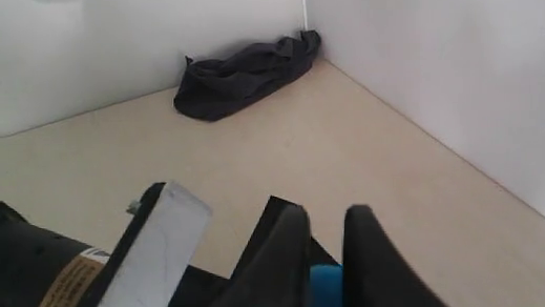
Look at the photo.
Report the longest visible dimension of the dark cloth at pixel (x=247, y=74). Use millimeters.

229

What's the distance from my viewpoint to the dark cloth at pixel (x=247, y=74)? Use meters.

0.766

